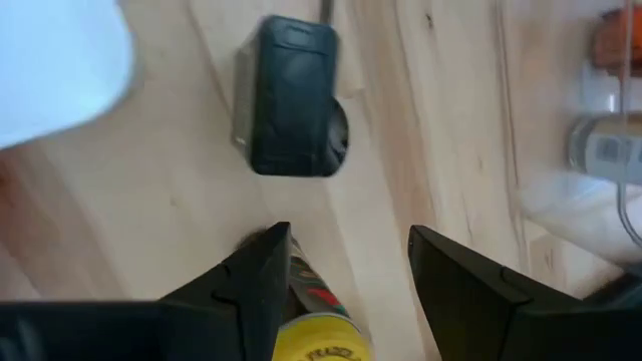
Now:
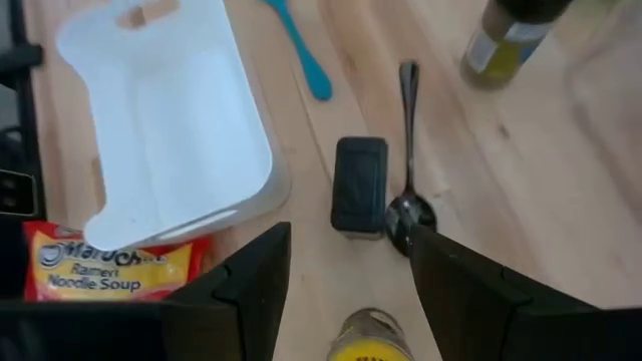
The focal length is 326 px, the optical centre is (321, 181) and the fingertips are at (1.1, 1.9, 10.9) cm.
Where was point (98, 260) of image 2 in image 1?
out of view
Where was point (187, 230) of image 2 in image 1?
out of view
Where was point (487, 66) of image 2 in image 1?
out of view
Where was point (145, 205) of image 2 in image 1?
out of view
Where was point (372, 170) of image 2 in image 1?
[314, 85]
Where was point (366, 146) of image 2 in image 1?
[307, 41]
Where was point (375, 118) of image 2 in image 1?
out of view
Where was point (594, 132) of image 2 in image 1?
[500, 39]
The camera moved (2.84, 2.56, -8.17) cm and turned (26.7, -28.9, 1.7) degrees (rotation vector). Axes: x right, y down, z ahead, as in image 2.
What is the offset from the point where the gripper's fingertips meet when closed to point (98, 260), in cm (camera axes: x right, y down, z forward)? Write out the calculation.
Match in image 1: out of view, so can't triangulate
Depth by eye ≈ 25.2 cm
Right of the camera ≈ -17.4 cm
Down from the camera ≈ 6.2 cm
From the fingertips = (right, down, depth) - fingertips = (-17.4, 6.2, 25.2) - (1.1, 1.9, 10.9) = (-18.5, 4.3, 14.3) cm
Between the fingers? no
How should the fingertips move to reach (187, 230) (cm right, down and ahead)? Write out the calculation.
Match in image 1: out of view, so can't triangulate
Depth by eye ≈ 22.0 cm
Right of the camera = (x - centre x) * depth / focal length = (187 - 321) * 22.0 / 326 = -9.0 cm
Down from the camera = (y - centre y) * depth / focal length = (230 - 181) * 22.0 / 326 = 3.3 cm
From the fingertips = (right, down, depth) - fingertips = (-9.0, 3.3, 22.0) - (1.1, 1.9, 10.9) = (-10.1, 1.4, 11.1) cm
Between the fingers? no
